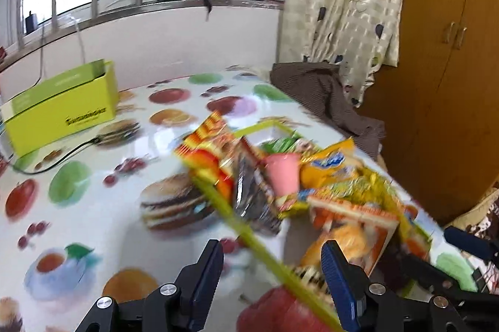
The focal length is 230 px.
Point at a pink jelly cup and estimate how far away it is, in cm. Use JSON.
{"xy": [281, 165], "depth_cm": 23.0}
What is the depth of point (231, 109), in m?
0.414
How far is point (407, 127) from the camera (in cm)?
83.3
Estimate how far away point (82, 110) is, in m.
0.304
